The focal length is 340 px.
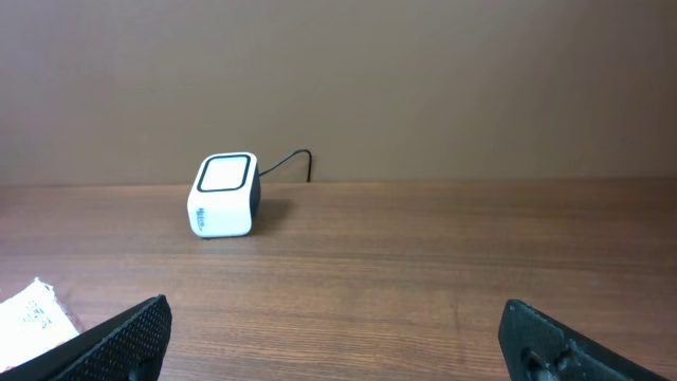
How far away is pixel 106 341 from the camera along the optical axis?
6.9 cm

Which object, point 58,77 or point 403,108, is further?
point 58,77

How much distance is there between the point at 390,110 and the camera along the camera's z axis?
0.57m

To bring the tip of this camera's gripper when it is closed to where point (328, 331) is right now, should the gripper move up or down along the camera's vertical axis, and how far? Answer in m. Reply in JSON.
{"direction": "down", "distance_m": 0.100}

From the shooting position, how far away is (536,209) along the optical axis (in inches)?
19.68

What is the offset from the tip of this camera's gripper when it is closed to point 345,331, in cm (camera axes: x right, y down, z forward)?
(1.0, 9.9, 22.8)

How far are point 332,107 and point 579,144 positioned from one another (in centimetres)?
41.1

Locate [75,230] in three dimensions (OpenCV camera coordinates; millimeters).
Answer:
(-417, 66, 545)

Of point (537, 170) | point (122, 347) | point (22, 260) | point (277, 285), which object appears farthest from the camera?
point (537, 170)

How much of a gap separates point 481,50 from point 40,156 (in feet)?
2.81

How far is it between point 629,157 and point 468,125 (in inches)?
10.61

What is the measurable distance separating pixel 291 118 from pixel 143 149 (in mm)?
306

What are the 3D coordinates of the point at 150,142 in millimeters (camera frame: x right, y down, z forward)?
(-352, -90, 652)

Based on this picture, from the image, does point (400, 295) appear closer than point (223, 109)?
Yes

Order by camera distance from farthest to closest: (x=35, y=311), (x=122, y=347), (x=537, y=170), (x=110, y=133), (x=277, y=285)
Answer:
(x=110, y=133)
(x=537, y=170)
(x=277, y=285)
(x=35, y=311)
(x=122, y=347)

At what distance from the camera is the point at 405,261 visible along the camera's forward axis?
0.41 metres

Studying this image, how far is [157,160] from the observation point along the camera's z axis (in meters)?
0.67

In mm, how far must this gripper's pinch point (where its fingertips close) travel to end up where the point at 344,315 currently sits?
262

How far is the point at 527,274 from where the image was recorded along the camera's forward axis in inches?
14.82

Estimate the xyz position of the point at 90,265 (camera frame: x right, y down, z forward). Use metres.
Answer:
(-0.326, 0.101, 0.453)

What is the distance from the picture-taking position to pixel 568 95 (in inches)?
20.77

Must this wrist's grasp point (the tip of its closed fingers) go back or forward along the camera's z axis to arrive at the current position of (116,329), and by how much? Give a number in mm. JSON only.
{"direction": "back", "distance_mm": 22}

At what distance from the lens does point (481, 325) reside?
318 millimetres

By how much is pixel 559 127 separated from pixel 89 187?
2.926ft

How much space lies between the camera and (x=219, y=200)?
1.556 feet

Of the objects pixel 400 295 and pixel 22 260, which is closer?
pixel 400 295

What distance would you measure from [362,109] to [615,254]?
1.293 ft
